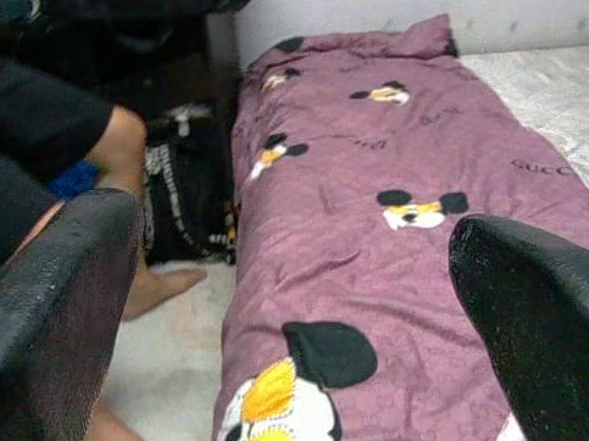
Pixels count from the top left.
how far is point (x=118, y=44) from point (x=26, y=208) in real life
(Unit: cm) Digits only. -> 53
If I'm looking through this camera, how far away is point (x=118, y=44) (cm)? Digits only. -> 105
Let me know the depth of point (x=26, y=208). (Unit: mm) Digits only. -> 674
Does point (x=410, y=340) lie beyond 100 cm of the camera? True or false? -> False.
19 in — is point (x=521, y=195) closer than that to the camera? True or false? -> False.
